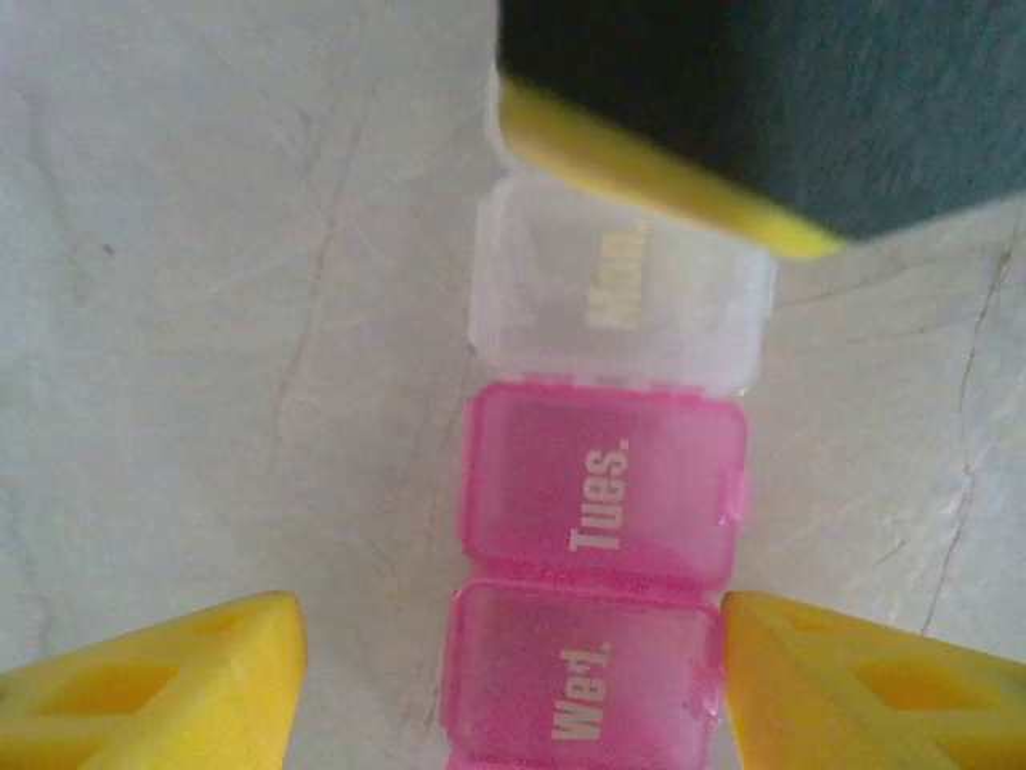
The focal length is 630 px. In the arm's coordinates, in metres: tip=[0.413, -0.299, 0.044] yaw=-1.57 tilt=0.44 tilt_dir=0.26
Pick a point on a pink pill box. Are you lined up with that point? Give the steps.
Pink pill box: pixel (600, 499)
Spot straight below the gripper: (509, 624)
Gap right in the image ≈ 0.013 m
Gap up in the image ≈ 0.020 m
Image right, in the arm's axes = (cos(yaw), sin(yaw)) = (cos(-1.57), sin(-1.57)) = (0.001, -1.000)
Image up, in the arm's axes = (-sin(yaw), cos(yaw)) = (1.000, 0.001)
Move = gap right × image right + gap up × image up = 0.013 × (0.001, -1.000) + 0.020 × (1.000, 0.001) = (0.020, -0.013) m
Target = tip + move = (0.413, -0.299) + (0.020, -0.013) = (0.433, -0.312) m
Distance to move = √(0.020² + (-0.013)²) = 0.024 m
Lined up (within 0.02 m)? 0.024 ≥ 0.02, so no
